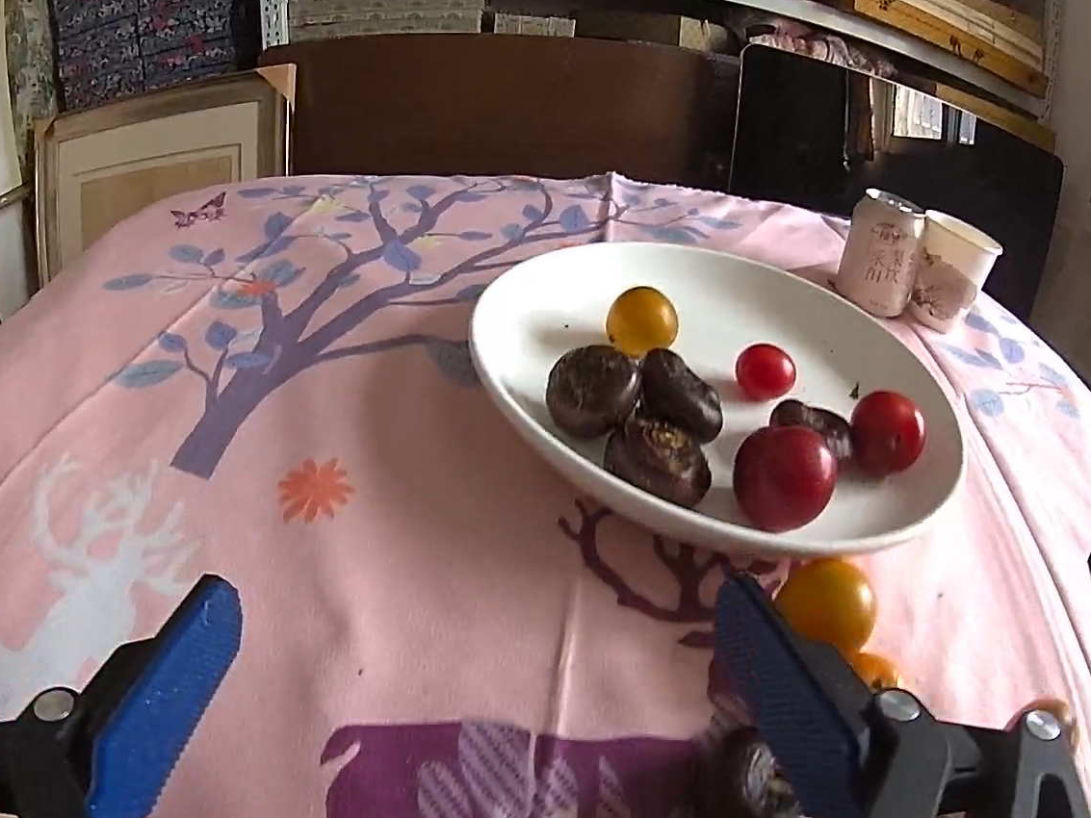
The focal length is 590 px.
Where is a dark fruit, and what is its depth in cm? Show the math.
Position in the image: (592, 387)
Edges: (546, 391), (638, 391)
Apparent span = 638 - 546 = 92 px
Physical span ≈ 3.7 cm
Depth = focal length × physical span / apparent span = 590 × 3.7 / 92 = 23.7 cm
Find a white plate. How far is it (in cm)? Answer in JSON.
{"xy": [544, 308], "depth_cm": 32.1}
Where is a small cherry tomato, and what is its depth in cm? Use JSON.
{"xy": [887, 421], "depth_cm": 21.5}
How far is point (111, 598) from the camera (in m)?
0.18
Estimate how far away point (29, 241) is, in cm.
108.3
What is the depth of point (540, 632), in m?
0.18
